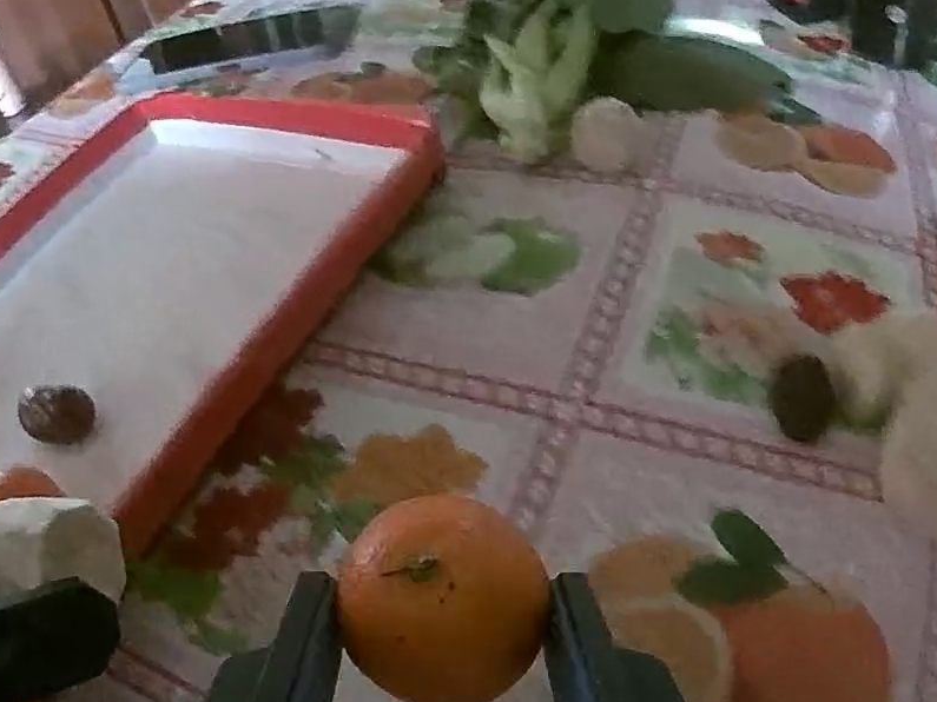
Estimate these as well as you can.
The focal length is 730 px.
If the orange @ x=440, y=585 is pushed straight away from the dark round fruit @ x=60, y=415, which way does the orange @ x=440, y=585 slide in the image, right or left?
right

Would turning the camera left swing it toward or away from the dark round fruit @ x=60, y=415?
toward

